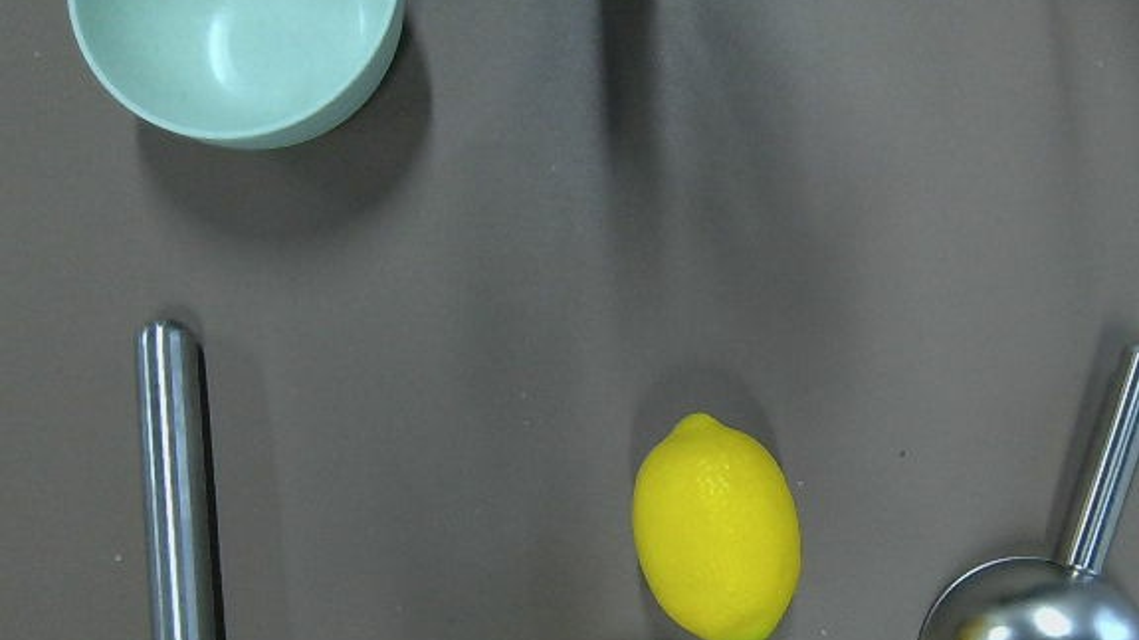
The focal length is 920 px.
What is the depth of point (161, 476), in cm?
38.6
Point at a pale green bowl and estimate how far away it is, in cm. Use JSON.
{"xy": [230, 60], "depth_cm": 40.8}
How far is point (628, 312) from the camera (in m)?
0.401
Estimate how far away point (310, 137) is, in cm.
38.0
